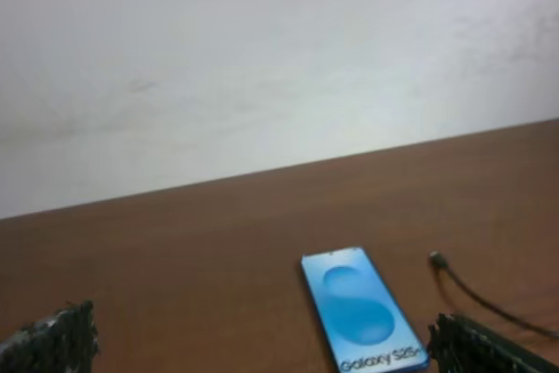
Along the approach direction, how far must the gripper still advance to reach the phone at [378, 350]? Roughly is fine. approx. 15 centimeters
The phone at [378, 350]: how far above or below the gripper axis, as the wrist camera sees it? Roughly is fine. 18 centimeters down
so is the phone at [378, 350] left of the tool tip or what no
